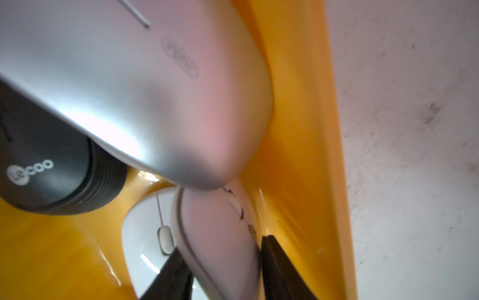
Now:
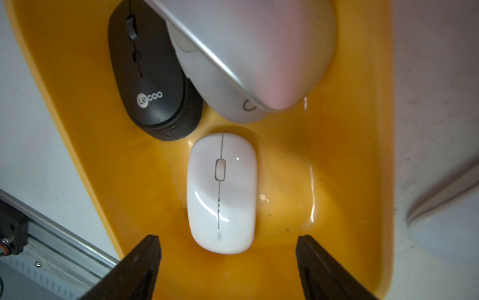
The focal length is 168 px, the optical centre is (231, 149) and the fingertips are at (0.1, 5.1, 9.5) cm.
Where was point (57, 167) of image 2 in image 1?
out of view
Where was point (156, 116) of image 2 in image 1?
[50, 193]
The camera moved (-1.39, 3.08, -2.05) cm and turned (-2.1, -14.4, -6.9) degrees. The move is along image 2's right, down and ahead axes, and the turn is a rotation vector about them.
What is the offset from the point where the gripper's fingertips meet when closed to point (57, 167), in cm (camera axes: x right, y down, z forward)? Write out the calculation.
In image 1: out of view, so can't triangulate
Estimated depth ≈ 20.6 cm
Right of the camera = (x - centre x) * depth / focal length = (57 - 231) * 20.6 / 168 = -21.3 cm
Down from the camera = (y - centre y) * depth / focal length = (167 - 149) * 20.6 / 168 = 2.2 cm
Offset = (right, down, depth) - fingertips = (-21.3, 2.2, 20.6) - (0.1, 5.1, 9.5) = (-21.4, -2.9, 11.1) cm
Between the fingers? no
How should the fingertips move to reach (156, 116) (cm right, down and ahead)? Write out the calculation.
In image 1: (50, 193)
Lens distortion: small, but non-square pixels can throw off triangulation
Estimated depth ≈ 12.7 cm
Right of the camera ≈ -5.7 cm
Down from the camera ≈ -2.3 cm
Offset = (right, down, depth) - fingertips = (-5.7, -2.3, 12.7) - (0.1, 5.1, 9.5) = (-5.8, -7.4, 3.2) cm
Between the fingers? no
